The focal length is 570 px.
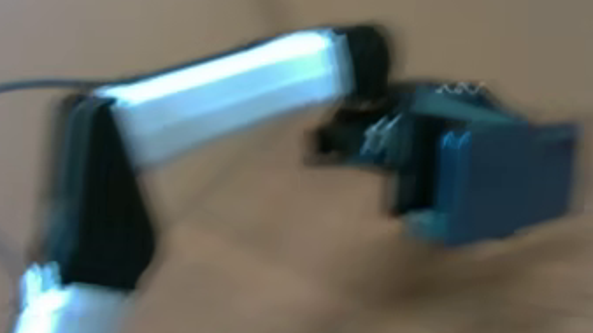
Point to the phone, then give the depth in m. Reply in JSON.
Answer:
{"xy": [511, 183], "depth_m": 0.363}

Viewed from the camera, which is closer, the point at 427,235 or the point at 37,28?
the point at 427,235

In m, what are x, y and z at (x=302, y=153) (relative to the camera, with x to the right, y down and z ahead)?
(0.014, -0.023, 1.047)

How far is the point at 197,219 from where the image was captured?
1.045 m

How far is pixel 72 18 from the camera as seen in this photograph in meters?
0.945

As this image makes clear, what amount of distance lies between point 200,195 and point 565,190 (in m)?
0.788

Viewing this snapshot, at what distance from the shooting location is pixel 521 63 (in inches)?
29.15

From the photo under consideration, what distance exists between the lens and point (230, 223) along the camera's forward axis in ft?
3.170

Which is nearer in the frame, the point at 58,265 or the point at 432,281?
the point at 58,265

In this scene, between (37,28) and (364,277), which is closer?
(364,277)

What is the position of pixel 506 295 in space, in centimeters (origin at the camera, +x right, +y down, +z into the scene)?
(21.1, 13.0, 55.1)

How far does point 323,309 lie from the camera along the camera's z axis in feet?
2.212

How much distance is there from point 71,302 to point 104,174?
8.8cm

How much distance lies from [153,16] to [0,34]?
0.236m

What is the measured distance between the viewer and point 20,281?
3.087ft

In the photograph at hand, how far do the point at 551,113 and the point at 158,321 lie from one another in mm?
629

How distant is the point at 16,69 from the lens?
909mm

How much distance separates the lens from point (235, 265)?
851mm
